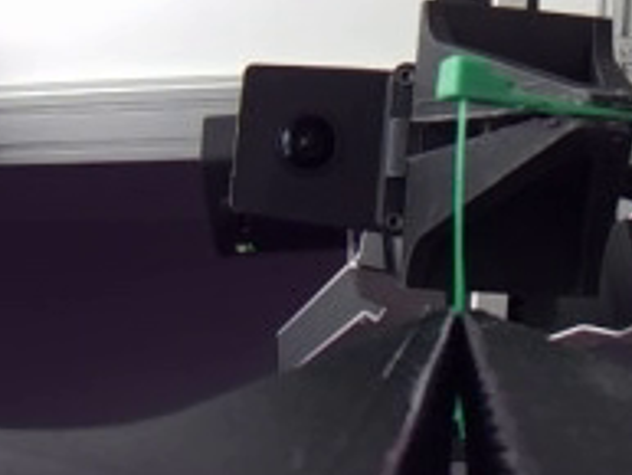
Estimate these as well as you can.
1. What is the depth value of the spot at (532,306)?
About 19.0 cm.
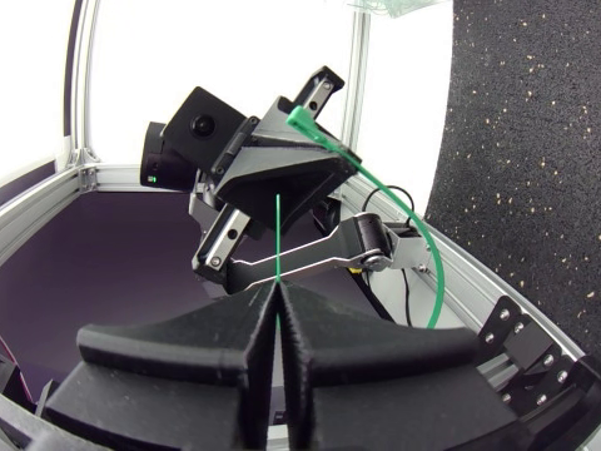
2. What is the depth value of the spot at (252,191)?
About 15.1 cm.
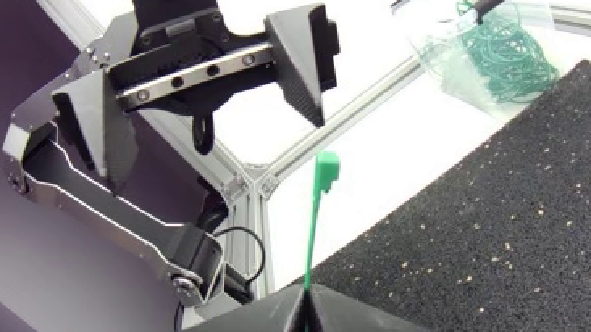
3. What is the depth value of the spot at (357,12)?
About 73.7 cm.
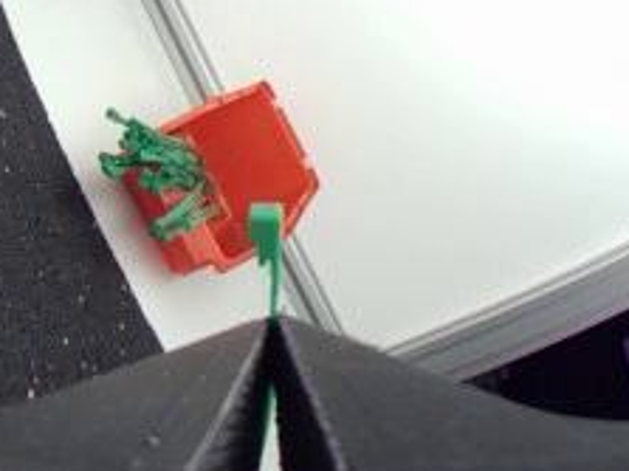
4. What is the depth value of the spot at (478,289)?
About 87.7 cm.
